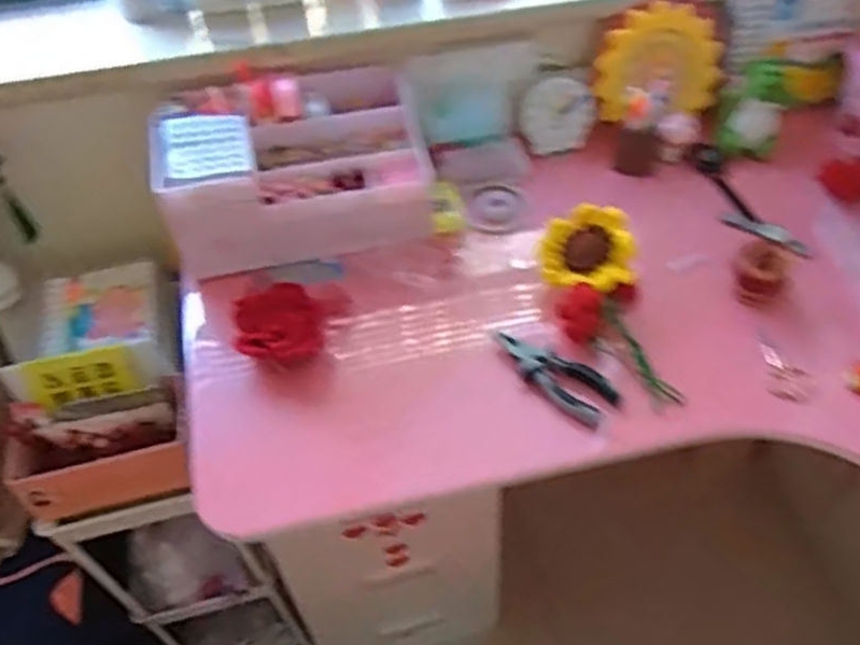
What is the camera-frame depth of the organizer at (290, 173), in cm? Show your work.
Edge pixels: (153, 194), (425, 144)
Physical size across the line of sight ≈ 32.6 cm
Size in pixels = sqrt((425 - 153)^2 + (194 - 144)^2) = 277 px
Focal length ≈ 800 px
Distance from the camera = focal length * physical size / size in pixels = 800 * 32.6 / 277 = 94.2 cm
